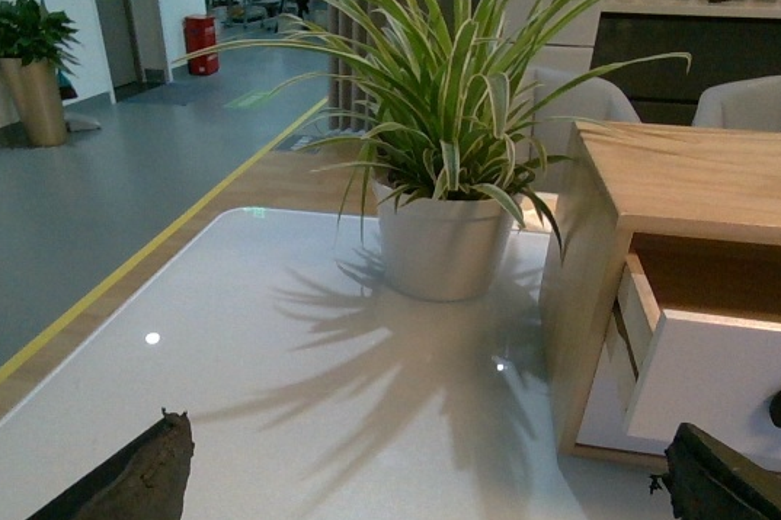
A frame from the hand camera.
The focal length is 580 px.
More than 10 centimetres wide: is that true of the white pot at pixel (441, 246)? Answer: yes
